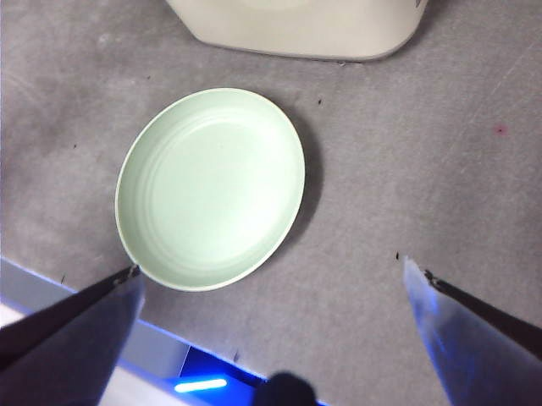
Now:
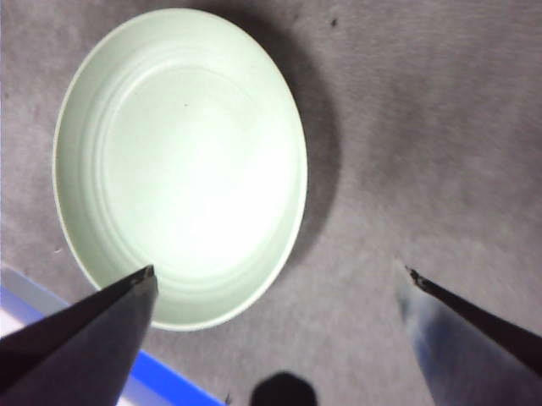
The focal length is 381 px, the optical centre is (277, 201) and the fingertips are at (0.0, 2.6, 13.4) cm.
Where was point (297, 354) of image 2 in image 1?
[293, 308]
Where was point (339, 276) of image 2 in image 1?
[322, 248]
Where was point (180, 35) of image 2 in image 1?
[224, 104]
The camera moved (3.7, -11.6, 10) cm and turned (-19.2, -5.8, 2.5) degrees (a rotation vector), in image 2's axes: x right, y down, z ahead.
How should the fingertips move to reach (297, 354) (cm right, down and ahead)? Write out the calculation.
Match in image 1: (293, 308)
Lens distortion: small
Without the rotation = (293, 308) rotated by (19.2, 5.8, -2.5) degrees = (333, 176)
Disparity in y = 176 - 354 = -178 px
Pixels from centre = 176 - 201 = -25 px
Depth = (focal length * move down - pixels from centre * move ahead) / disparity = (381 * (-11.6) - (-25) * 10) / (-178) = (-4419.6 - (-250)) / (-178) = -4169.6 / (-178) = 23.4 cm
Right of the camera = (x - centre x) * depth / focal length = (297 - 277) * 23.4 / 381 = 1.2 cm
Down from the camera = (y - centre y) * depth / focal length = (354 - 201) * 23.4 / 381 = 9.4 cm
Offset = (right, down, depth) - fingertips = (1.2, 9.4, 23.4) - (0.0, 2.6, 13.4) = (1.2, 6.8, 10.0) cm
If I closed now, would that point be between the fingertips? no
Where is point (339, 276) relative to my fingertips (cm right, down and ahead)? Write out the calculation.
Match in image 1: (322, 248)
Lens distortion: small
Without the rotation = (322, 248) rotated by (19.2, 5.8, -2.5) degrees = (362, 115)
Disparity in y = 115 - 276 = -161 px
Pixels from centre = 115 - 201 = -86 px
Depth = (focal length * move down - pixels from centre * move ahead) / disparity = (381 * (-11.6) - (-86) * 10) / (-161) = (-4419.6 - (-860)) / (-161) = -3559.6 / (-161) = 22.1 cm
Right of the camera = (x - centre x) * depth / focal length = (339 - 277) * 22.1 / 381 = 3.6 cm
Down from the camera = (y - centre y) * depth / focal length = (276 - 201) * 22.1 / 381 = 4.4 cm
Offset = (right, down, depth) - fingertips = (3.6, 4.4, 22.1) - (0.0, 2.6, 13.4) = (3.6, 1.8, 8.7) cm
If I closed now, would that point be between the fingertips? no
